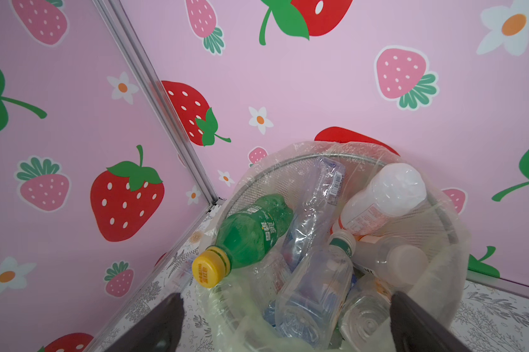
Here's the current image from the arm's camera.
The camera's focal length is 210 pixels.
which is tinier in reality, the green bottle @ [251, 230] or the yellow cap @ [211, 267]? The yellow cap.
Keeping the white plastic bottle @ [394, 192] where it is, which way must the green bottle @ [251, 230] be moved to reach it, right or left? Right.
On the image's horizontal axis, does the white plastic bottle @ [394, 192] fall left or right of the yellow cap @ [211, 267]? Right.
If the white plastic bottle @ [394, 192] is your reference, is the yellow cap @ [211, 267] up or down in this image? Down.
